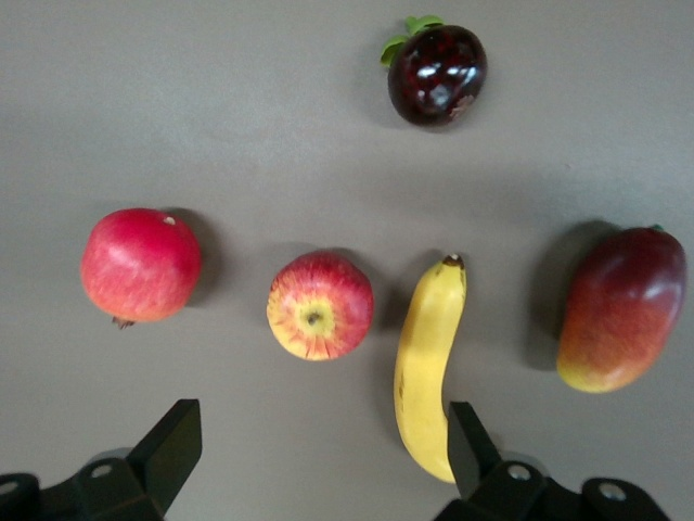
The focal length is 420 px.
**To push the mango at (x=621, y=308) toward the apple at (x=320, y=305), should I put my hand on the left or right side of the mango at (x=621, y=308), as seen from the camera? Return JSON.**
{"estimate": "right"}

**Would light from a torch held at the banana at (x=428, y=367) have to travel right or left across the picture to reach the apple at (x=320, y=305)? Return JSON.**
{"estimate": "left"}

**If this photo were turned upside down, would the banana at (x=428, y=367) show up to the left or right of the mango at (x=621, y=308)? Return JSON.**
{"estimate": "right"}

